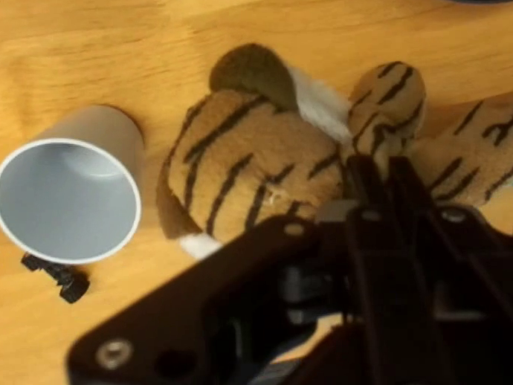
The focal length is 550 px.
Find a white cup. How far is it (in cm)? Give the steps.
Location: (66, 196)
Endpoints: (39, 134), (117, 249)
Span in the image = √((117 − 39)² + (249 − 134)²) = 139 px
Physical span ≈ 8.2 cm
Distance from the camera = focal length × physical span ÷ span in the image = 550 × 8.2 ÷ 139 = 32.4 cm
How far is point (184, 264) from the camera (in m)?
0.427
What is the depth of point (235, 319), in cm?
10.1
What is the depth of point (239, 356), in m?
0.106
